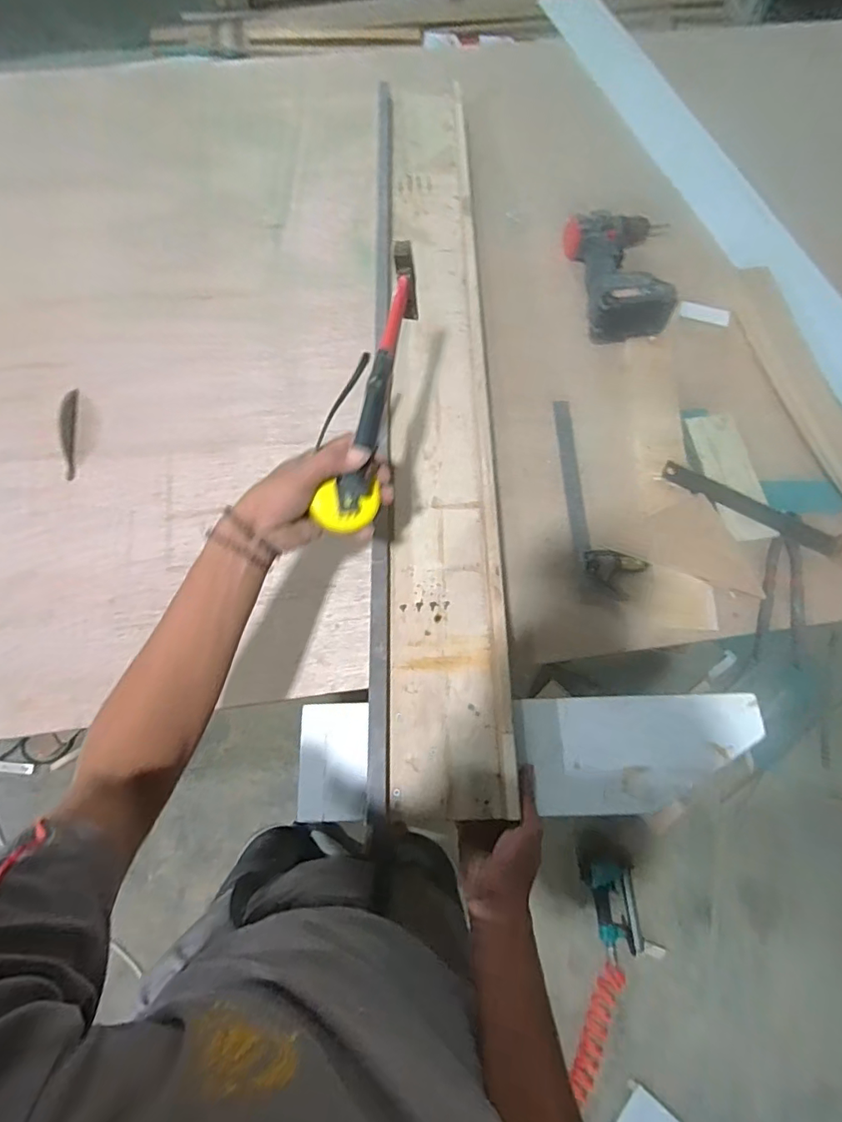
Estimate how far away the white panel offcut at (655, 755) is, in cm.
54.6
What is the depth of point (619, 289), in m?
0.766
